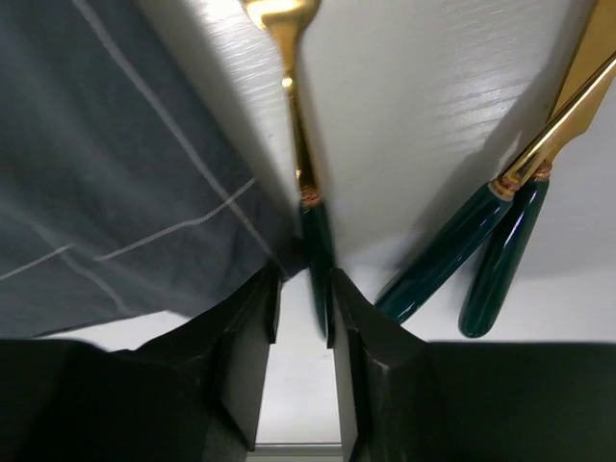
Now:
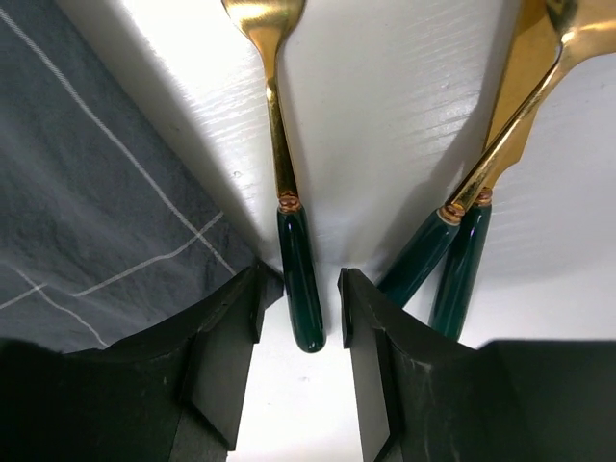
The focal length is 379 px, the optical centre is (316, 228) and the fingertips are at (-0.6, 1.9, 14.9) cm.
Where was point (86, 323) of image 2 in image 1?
[108, 289]
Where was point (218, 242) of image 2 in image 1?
[249, 209]
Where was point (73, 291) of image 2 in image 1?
[96, 254]
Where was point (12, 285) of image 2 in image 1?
[34, 246]
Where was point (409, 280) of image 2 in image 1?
[446, 262]
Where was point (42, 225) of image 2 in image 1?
[67, 184]
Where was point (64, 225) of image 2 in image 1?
[90, 185]
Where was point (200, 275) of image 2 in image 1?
[228, 244]
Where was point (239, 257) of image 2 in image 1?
[270, 228]
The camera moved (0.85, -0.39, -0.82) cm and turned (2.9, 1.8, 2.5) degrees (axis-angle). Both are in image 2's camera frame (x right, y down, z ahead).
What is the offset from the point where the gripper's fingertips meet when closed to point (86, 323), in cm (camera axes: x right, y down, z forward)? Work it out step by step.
Same point in image 1: (108, 289)
Lens distortion: small
With the camera's turn undone = (108, 289) rotated by (-2.9, -1.8, -2.5) degrees = (93, 320)
Parallax in x = 93 - 86 = 7 px, too small to triangulate
Estimated depth ≈ 17.8 cm
Right of the camera ≈ -11.0 cm
Down from the camera ≈ 4.6 cm
Offset = (right, down, depth) - fingertips = (-11.0, 4.6, 17.8) - (-0.6, 1.9, 14.9) = (-10.4, 2.7, 2.9) cm
Between the fingers? no
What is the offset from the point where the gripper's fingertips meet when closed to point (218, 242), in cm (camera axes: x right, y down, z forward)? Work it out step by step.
Same point in image 1: (249, 209)
Lens distortion: small, but the point shifts too little to triangulate reliably
Estimated depth ≈ 13.8 cm
Right of the camera = (x - centre x) * depth / focal length = (218 - 316) * 13.8 / 379 = -3.6 cm
Down from the camera = (y - centre y) * depth / focal length = (242 - 228) * 13.8 / 379 = 0.5 cm
Offset = (right, down, depth) - fingertips = (-3.6, 0.5, 13.8) - (-0.6, 1.9, 14.9) = (-3.0, -1.4, -1.1) cm
Between the fingers? maybe
